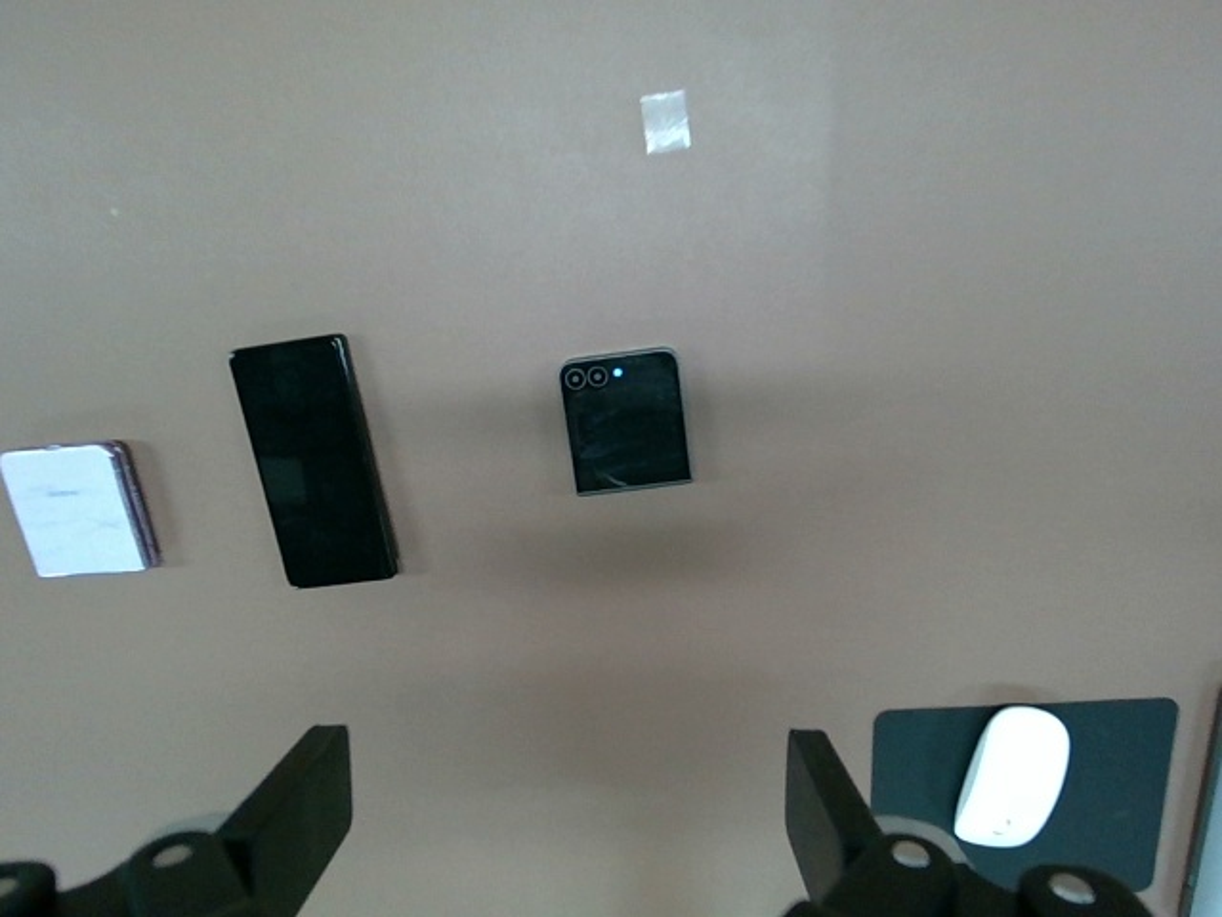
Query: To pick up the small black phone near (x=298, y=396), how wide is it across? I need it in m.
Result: It measures about 0.075 m.
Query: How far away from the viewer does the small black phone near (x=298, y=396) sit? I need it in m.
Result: Maybe 0.451 m.
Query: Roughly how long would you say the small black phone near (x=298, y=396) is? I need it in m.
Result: close to 0.158 m
